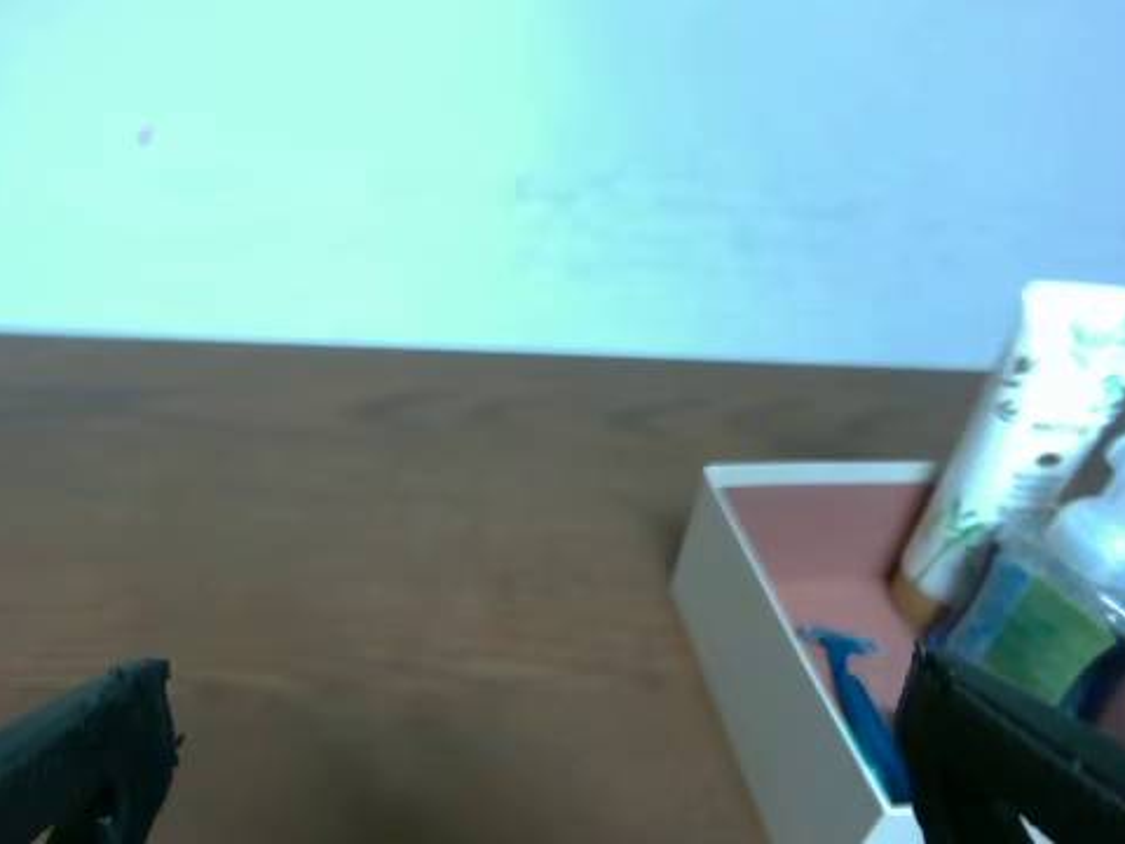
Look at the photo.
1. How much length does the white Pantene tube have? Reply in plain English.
close to 20.4 centimeters
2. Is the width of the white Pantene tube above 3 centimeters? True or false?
True
